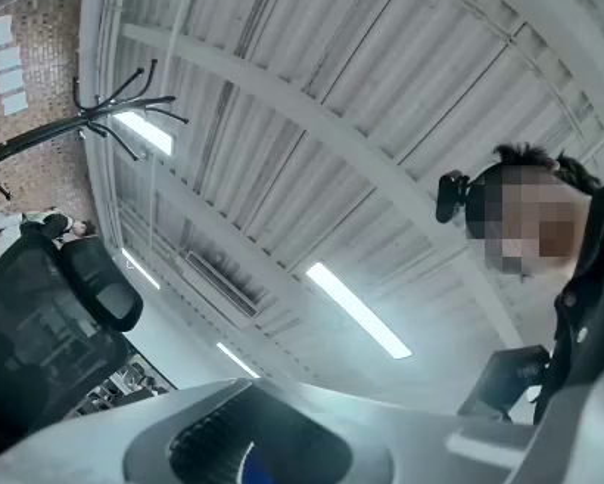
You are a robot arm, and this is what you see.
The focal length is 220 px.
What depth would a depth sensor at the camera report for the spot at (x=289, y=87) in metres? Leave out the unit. 1.55
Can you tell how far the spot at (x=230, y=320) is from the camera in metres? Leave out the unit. 3.45
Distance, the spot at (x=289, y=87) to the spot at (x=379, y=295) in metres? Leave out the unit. 2.04
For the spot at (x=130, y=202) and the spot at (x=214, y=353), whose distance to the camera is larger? spot at (x=214, y=353)
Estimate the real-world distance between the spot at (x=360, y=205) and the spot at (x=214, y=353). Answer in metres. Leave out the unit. 3.65
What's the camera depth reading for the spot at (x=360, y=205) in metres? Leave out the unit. 1.91
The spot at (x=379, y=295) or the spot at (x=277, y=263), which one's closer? spot at (x=379, y=295)
